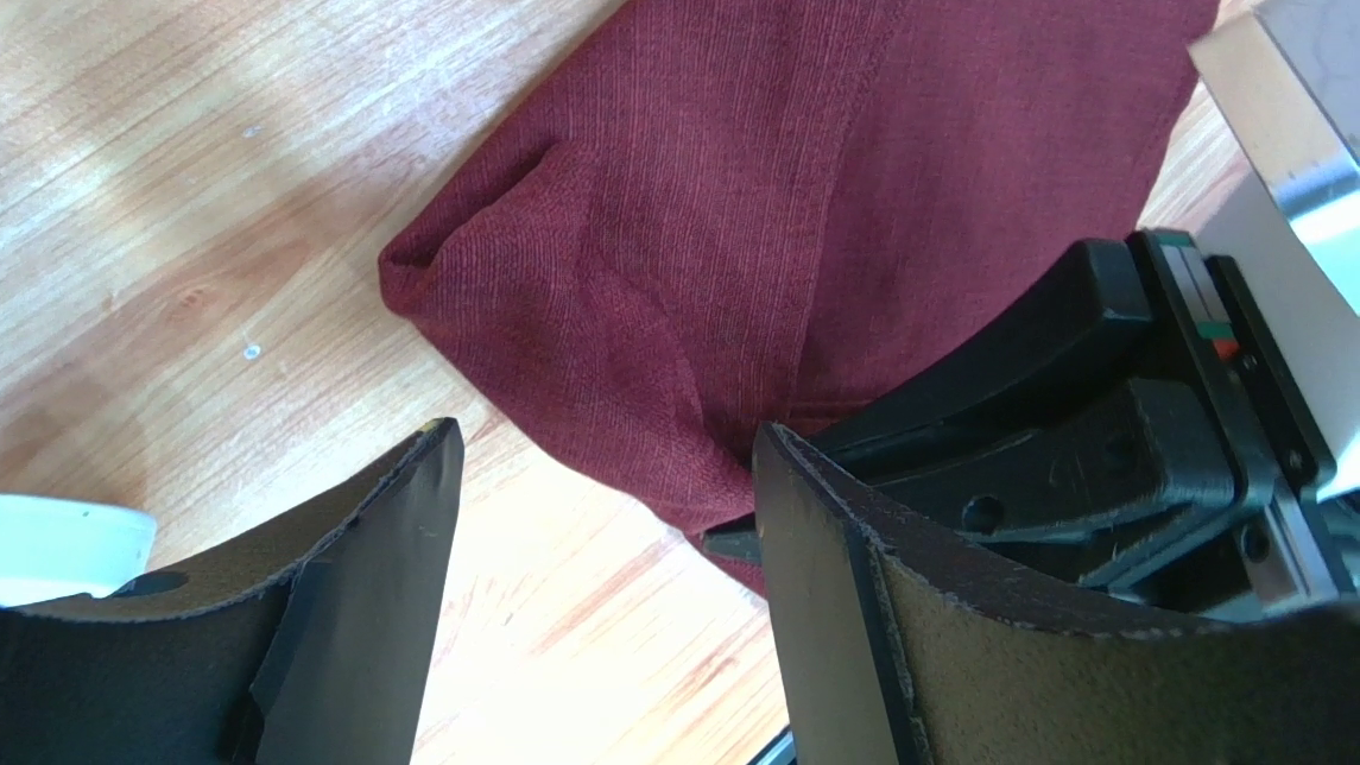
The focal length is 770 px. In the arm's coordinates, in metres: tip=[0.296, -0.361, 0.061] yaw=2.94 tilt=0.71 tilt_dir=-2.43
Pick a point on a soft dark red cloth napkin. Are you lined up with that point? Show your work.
Soft dark red cloth napkin: pixel (866, 109)
Going straight down, the gripper lands at: (547, 389)
Offset right in the picture ~ 0.105 m
Offset up in the picture ~ 0.059 m
Picture right, in the arm's axes = (cos(yaw), sin(yaw)) = (cos(2.94), sin(2.94)) = (-0.980, 0.200)
Picture up, in the arm's axes = (-sin(yaw), cos(yaw)) = (-0.200, -0.980)
Move = offset right * picture right + offset up * picture up = 0.105 * (-0.980, 0.200) + 0.059 * (-0.200, -0.980) = (-0.115, -0.037) m
Target = tip + move = (0.296, -0.361) + (-0.115, -0.037) = (0.181, -0.398) m
Distance to move = sqrt((-0.115)**2 + (-0.037)**2) = 0.121 m
Lined up (within 0.02 m)? 0.121 >= 0.02, so no
